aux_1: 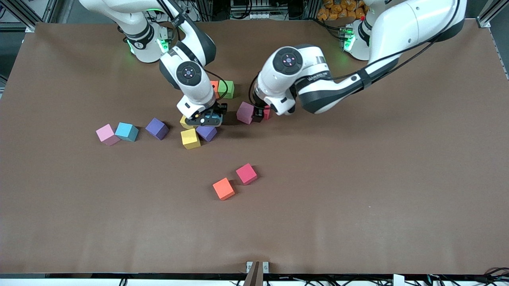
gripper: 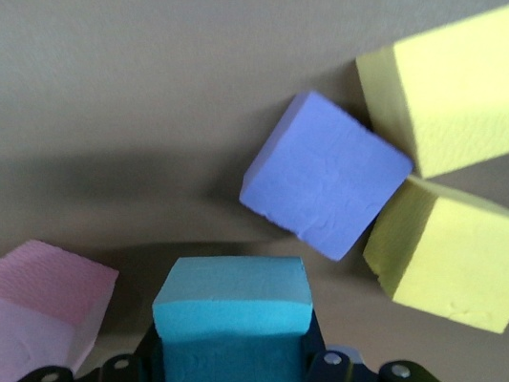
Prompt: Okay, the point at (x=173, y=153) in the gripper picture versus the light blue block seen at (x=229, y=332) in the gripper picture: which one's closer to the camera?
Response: the light blue block seen at (x=229, y=332) in the gripper picture

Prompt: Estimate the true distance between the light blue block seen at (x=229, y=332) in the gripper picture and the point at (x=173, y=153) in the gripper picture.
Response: ~4.9 inches

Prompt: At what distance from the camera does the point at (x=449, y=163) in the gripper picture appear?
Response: ~6.4 inches

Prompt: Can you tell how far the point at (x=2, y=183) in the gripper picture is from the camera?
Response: ~9.2 inches

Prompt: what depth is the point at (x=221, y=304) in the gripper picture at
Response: ~5.2 inches

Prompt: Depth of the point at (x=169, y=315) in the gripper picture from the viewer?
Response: ~5.2 inches

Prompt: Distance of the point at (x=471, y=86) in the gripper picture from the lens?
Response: ~6.1 inches

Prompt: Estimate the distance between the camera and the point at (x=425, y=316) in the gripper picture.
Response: ~9.8 inches

